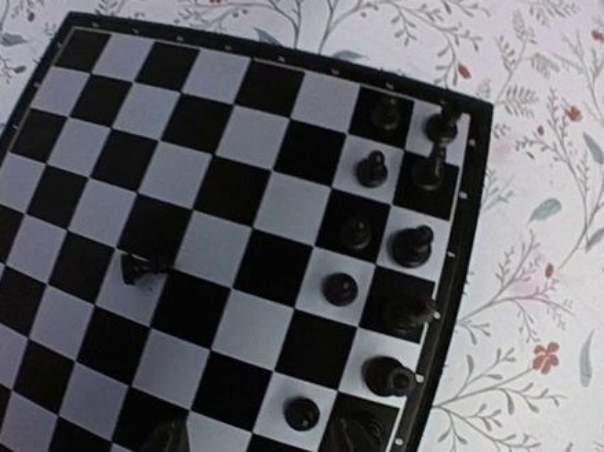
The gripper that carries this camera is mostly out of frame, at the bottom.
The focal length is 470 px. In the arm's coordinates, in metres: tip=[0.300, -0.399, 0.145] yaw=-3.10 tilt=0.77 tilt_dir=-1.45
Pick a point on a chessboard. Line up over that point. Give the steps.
Chessboard: at (217, 232)
Spot straight below the gripper: (281, 397)
Gap right in the image: about -0.031 m
Gap up in the image: about 0.081 m
Image right, in the arm's axes = (cos(yaw), sin(yaw)) = (cos(-3.10), sin(-3.10)) = (-0.999, -0.042)
Image up, in the arm's axes = (-sin(yaw), cos(yaw)) = (0.042, -0.999)
Move = gap right * image right + gap up * image up = -0.031 * (-0.999, -0.042) + 0.081 * (0.042, -0.999) = (0.034, -0.080) m
Goal = tip + move = (0.300, -0.399) + (0.034, -0.080) = (0.334, -0.479) m
Distance to move = sqrt(0.034^2 + (-0.080)^2) = 0.087 m
Lined up before the move (within 0.02 m)? 0.087 >= 0.02, so no
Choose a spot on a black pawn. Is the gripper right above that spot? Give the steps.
Black pawn: at (370, 170)
Spot straight below the gripper: (281, 397)
Gap right in the image: about 0.046 m
Gap up in the image: about 0.107 m
Image right, in the arm's axes = (cos(yaw), sin(yaw)) = (cos(-3.10), sin(-3.10)) = (-0.999, -0.042)
Image up, in the arm's axes = (-sin(yaw), cos(yaw)) = (0.042, -0.999)
Move = gap right * image right + gap up * image up = 0.046 * (-0.999, -0.042) + 0.107 * (0.042, -0.999) = (-0.041, -0.109) m
Goal = tip + move = (0.300, -0.399) + (-0.041, -0.109) = (0.259, -0.508) m
Distance to move = sqrt((-0.041)^2 + (-0.109)^2) = 0.116 m
Lined up (within 0.02 m)? 0.116 >= 0.02, so no
